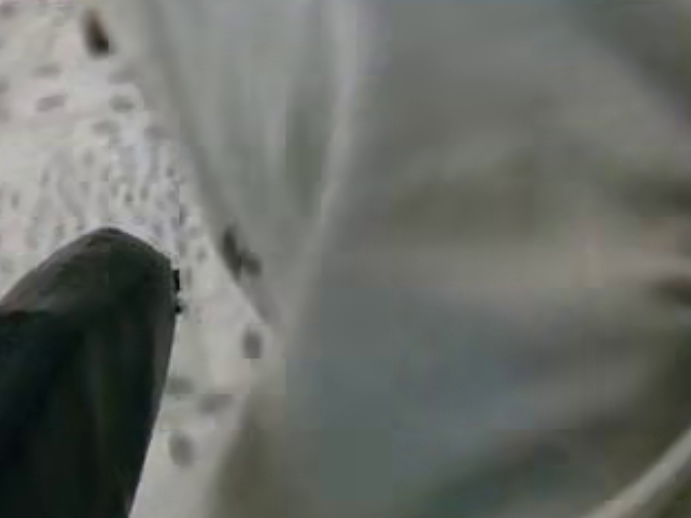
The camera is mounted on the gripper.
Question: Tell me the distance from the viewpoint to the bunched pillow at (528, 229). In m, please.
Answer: Around 0.094 meters

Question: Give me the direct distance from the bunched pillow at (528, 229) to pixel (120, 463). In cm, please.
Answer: Around 4.7 centimeters

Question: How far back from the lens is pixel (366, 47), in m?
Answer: Around 0.093 meters

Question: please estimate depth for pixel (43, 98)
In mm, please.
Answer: Around 280 millimeters

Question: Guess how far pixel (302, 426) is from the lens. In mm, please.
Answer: Around 104 millimeters

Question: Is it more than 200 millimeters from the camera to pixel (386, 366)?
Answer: No

